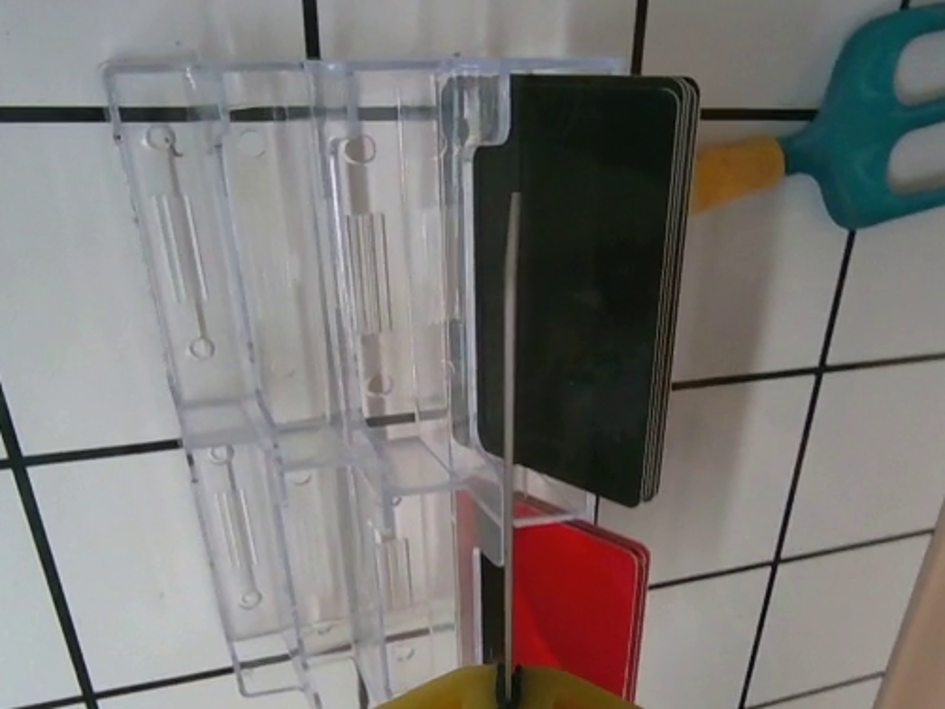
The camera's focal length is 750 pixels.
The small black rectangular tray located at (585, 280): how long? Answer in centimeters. ~8.4 cm
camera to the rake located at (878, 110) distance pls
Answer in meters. ~0.259 m
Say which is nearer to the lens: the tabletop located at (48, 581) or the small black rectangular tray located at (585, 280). the small black rectangular tray
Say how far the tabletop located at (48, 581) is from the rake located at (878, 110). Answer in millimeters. ~329 mm
